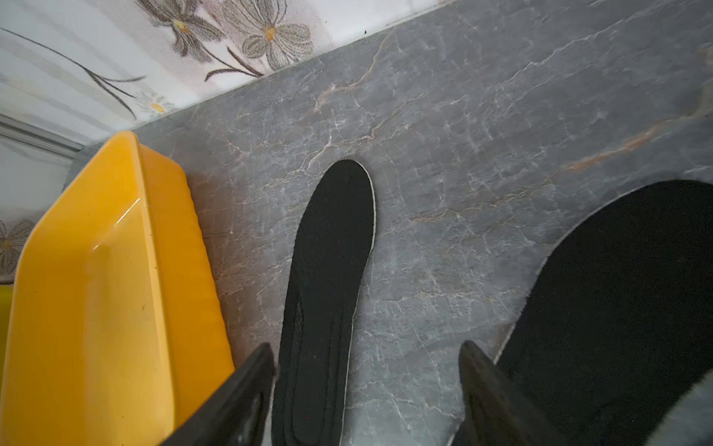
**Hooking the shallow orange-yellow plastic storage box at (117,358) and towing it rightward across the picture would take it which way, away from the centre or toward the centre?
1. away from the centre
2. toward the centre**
2. toward the centre

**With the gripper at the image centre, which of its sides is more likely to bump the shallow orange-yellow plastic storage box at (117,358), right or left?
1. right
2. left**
2. left

